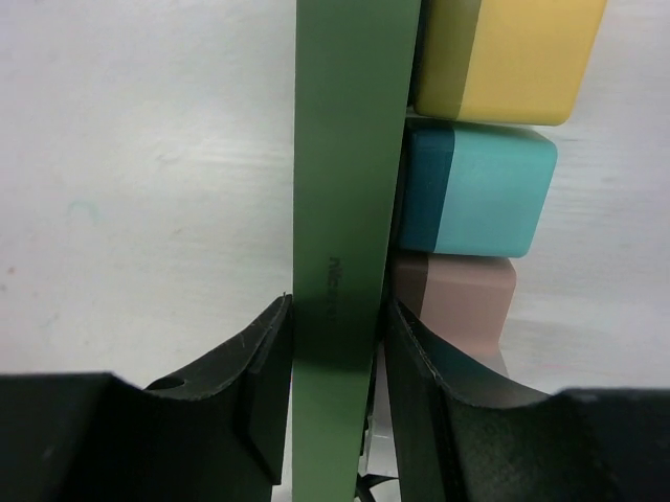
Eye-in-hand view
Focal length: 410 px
Q: What's the camera's distance to the long green power strip, in millimeters? Digits only.
A: 99
Q: from the fingertips, is the yellow cube under 40 millimetres away
Yes or no?
A: no
Q: what sideways move puts the gripper in line with the long green power strip, in millimeters?
A: right 4
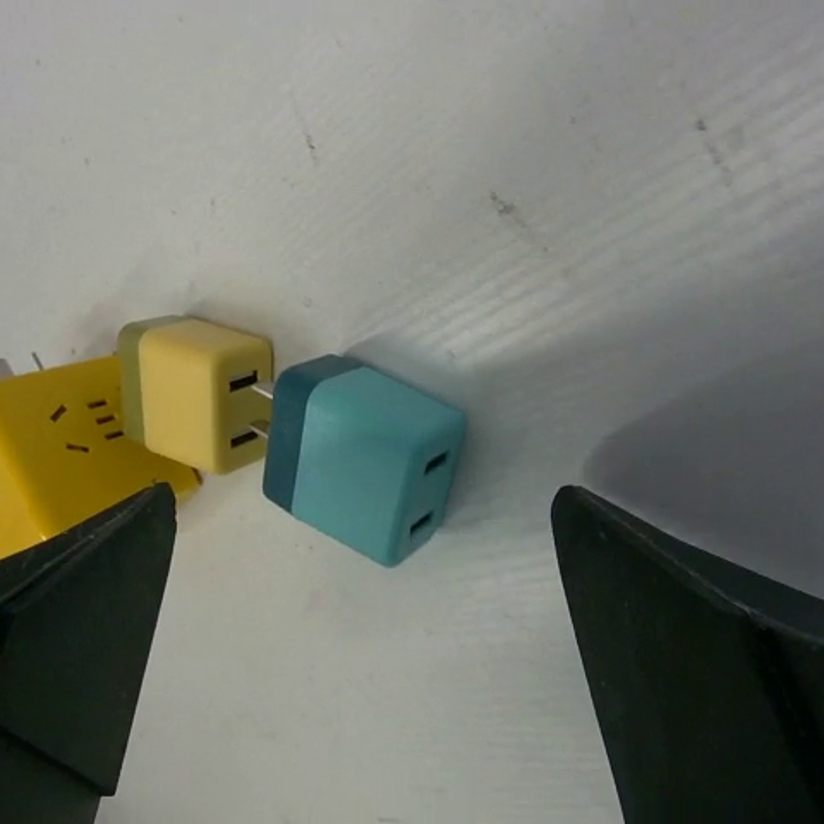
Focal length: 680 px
Q: What's the camera's distance to the yellow cube socket at pixel (193, 407), in millimeters? Digits only.
A: 196
Q: what sideways move puts the gripper in line with the yellow cube socket at pixel (193, 407), in millimeters?
A: left 50
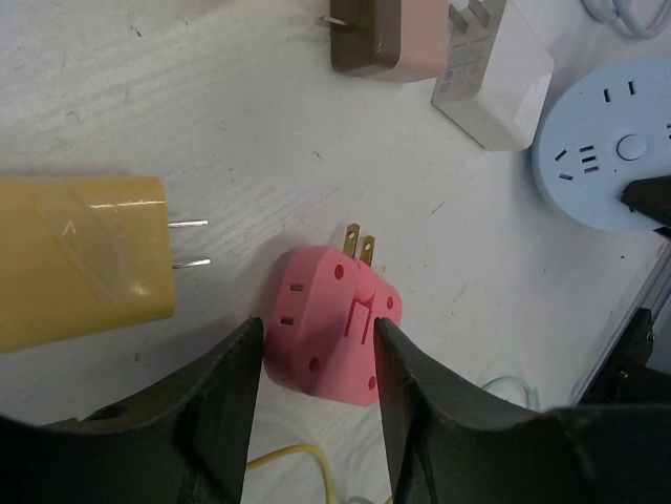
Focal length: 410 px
Q: What's the camera's distance to the pink adapter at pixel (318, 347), in millimeters? Digits only.
A: 152
Q: what sideways move puts the gripper in line with the yellow plug, in millimeters?
A: left 55
